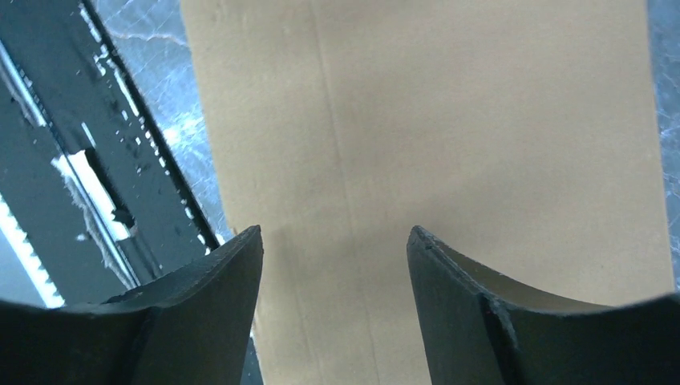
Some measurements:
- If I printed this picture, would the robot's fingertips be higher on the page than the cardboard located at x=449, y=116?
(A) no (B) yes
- (A)
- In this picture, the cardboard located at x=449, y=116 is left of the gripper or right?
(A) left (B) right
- (B)
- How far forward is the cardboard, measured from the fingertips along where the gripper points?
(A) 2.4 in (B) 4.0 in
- (B)
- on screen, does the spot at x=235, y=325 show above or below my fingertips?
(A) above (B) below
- (B)
